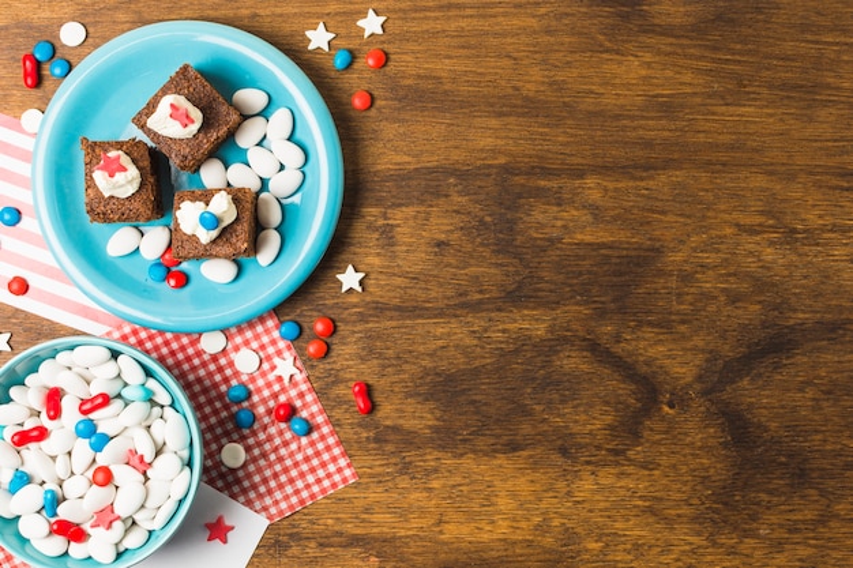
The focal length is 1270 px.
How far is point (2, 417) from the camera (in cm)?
78.4
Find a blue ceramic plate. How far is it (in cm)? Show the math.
Position in the image: (112, 115)
Endpoints: (123, 36), (240, 322)
Apparent size = sqrt((240 - 123)^2 + (322 - 36)^2) = 309 px
True size: about 19.7 cm
Depth = focal length * true size / apparent size = 1270 * 19.7 / 309 = 81.0 cm
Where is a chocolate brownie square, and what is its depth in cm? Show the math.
Position in the image: (210, 119)
Endpoints: (191, 66), (191, 170)
Apparent size = 170 - 66 = 104 px
True size: about 6.6 cm
Depth = focal length * true size / apparent size = 1270 * 6.6 / 104 = 80.6 cm
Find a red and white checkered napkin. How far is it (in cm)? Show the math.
Position in the image: (267, 440)
Endpoints: (128, 323), (322, 495)
Apparent size = sqrt((322 - 128)^2 + (495 - 323)^2) = 259 px
True size: about 16.9 cm
Depth = focal length * true size / apparent size = 1270 * 16.9 / 259 = 82.9 cm
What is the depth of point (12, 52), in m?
0.836
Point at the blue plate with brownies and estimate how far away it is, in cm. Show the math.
Position in the image: (183, 146)
Endpoints: (74, 70), (300, 285)
Apparent size = sqrt((300 - 74)^2 + (285 - 70)^2) = 312 px
True size: about 19.9 cm
Depth = focal length * true size / apparent size = 1270 * 19.9 / 312 = 81.0 cm
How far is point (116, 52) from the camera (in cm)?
80.8
